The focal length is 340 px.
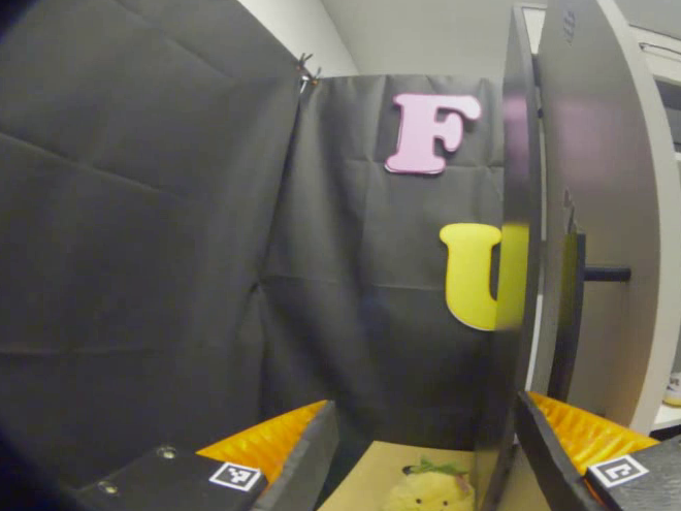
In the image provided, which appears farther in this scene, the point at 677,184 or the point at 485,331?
the point at 485,331

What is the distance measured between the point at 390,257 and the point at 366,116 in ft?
1.868

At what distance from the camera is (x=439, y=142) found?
97.2 cm

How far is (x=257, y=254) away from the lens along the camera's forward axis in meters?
1.002

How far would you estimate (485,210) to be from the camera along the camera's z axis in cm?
88.9

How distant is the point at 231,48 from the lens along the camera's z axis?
749 mm

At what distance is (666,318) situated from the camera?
0.095 m

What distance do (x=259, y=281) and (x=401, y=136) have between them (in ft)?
2.325

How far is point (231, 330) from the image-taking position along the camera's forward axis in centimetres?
90.1

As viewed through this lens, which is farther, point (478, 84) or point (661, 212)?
point (478, 84)

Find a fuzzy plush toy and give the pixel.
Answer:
[428, 503]

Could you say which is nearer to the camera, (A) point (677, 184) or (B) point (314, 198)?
(A) point (677, 184)

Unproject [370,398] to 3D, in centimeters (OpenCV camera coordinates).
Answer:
(7.1, 51.4, 95.2)

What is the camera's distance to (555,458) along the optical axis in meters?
0.072

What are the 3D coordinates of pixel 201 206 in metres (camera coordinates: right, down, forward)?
(-0.367, -0.133, 0.797)

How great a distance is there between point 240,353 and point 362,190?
0.685 m

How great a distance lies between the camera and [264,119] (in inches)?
37.39

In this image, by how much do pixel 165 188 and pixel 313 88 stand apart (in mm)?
708
